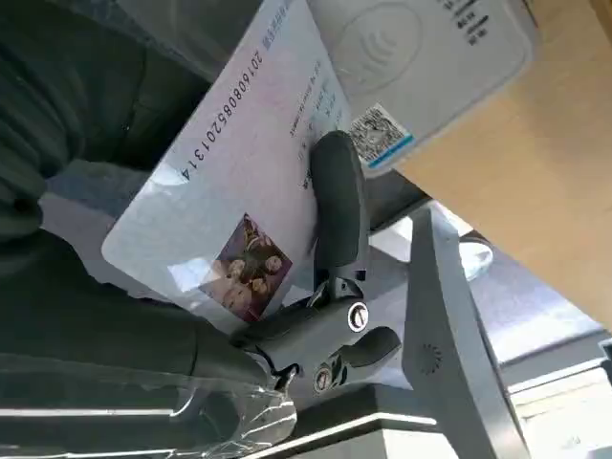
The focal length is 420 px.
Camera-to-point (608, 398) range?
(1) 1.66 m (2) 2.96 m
(2) 2.96 m
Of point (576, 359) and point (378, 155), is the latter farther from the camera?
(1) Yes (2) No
(2) No
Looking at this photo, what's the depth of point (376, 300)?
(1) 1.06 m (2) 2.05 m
(2) 2.05 m
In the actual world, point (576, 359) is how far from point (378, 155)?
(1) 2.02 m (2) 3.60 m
(2) 3.60 m
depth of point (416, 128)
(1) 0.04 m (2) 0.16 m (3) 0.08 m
(2) 0.16 m
